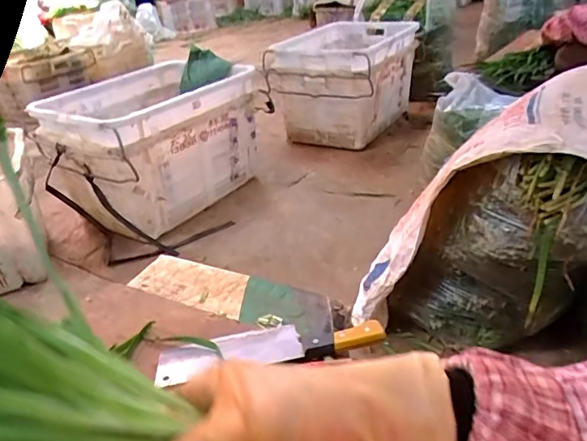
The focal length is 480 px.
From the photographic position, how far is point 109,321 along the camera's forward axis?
0.65 m

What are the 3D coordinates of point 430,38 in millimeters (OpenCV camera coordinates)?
(624, -827, 2200)

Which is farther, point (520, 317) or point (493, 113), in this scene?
point (493, 113)

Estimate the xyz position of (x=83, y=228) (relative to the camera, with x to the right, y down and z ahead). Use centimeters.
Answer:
(-71.9, 2.6, 166.1)

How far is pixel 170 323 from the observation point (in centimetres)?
65.2

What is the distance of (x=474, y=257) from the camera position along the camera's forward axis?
0.88 metres

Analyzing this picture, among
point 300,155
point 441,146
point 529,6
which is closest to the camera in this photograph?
point 441,146

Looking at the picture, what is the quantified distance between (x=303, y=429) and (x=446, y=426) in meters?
0.07

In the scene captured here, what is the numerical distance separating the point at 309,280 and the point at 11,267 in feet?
2.62

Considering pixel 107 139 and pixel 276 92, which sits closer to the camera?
pixel 107 139

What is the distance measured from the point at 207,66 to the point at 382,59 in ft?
2.15

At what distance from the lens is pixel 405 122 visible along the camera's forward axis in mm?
2222

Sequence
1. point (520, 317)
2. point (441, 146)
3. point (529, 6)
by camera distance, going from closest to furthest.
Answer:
1. point (520, 317)
2. point (441, 146)
3. point (529, 6)

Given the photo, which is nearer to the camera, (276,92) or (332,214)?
(332,214)

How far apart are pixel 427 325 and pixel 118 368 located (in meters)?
0.91

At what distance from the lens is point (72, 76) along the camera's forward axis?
2556 millimetres

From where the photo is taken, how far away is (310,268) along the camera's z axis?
1347mm

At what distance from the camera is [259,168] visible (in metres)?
1.85

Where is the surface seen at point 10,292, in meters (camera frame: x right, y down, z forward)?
(-0.782, 0.198, 1.336)

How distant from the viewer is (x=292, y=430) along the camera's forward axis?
0.717 feet

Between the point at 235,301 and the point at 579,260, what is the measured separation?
1.849 ft

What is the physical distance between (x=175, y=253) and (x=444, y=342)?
790mm

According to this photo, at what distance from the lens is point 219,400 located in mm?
232
